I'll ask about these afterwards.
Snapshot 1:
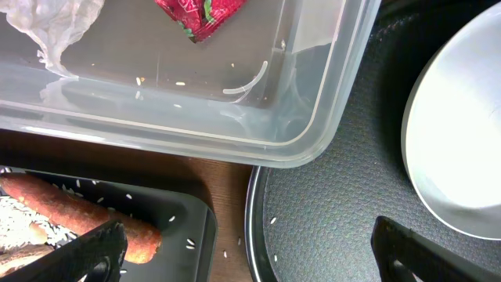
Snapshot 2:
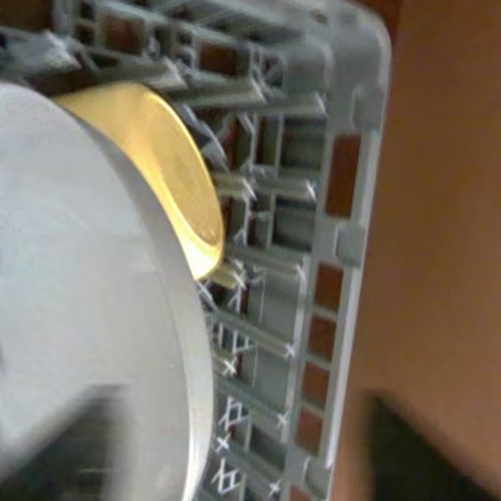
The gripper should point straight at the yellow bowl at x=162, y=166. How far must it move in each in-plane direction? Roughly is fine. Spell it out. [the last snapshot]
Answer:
Left: four centimetres / up: zero centimetres.
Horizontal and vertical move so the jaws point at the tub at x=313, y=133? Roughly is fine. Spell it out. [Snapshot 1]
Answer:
Right: three centimetres / up: three centimetres.
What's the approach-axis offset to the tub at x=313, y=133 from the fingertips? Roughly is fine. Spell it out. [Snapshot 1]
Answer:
Two centimetres.
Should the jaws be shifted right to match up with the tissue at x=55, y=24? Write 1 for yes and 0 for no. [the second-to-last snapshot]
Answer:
0
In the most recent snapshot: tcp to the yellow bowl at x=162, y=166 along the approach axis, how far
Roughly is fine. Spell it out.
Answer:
Sixteen centimetres.
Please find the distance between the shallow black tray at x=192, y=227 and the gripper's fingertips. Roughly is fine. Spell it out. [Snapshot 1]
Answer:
Thirteen centimetres.
